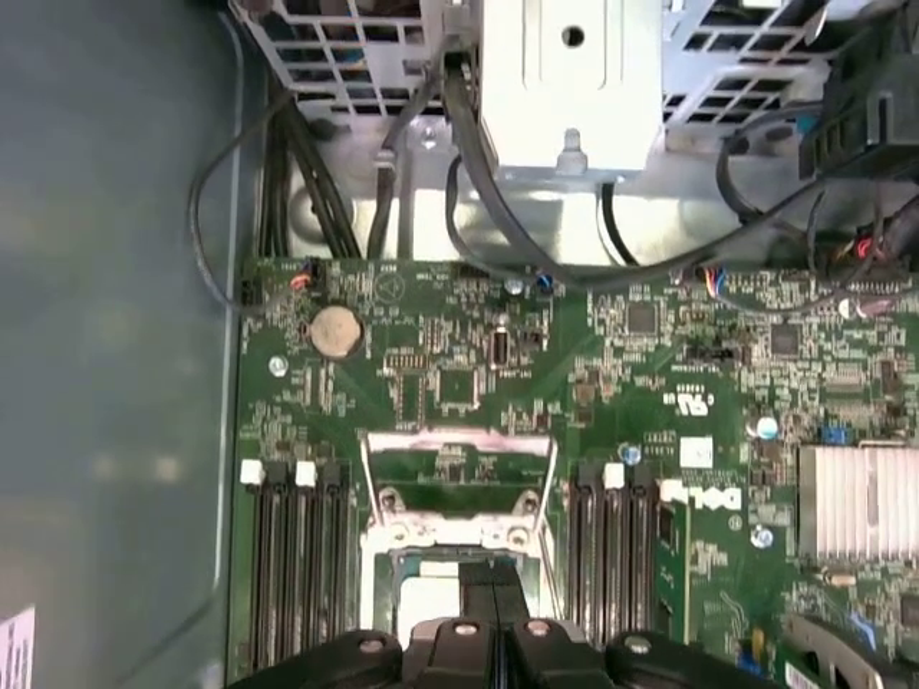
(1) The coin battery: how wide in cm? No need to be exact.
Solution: 2 centimeters
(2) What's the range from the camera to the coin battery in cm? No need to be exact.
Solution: 22 centimeters
